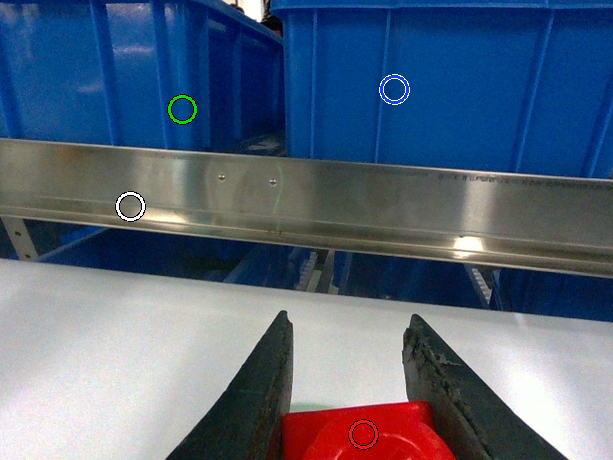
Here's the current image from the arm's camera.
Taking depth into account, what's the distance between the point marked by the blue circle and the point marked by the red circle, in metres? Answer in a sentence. Between the point marked by the blue circle and the point marked by the red circle, the distance is 0.346 meters.
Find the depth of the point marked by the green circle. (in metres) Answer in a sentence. The point marked by the green circle has a depth from the camera of 0.399 meters.
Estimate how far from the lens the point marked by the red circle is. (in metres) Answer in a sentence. The distance from the camera to the point marked by the red circle is 0.070 meters.
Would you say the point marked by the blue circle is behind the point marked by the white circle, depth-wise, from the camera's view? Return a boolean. False
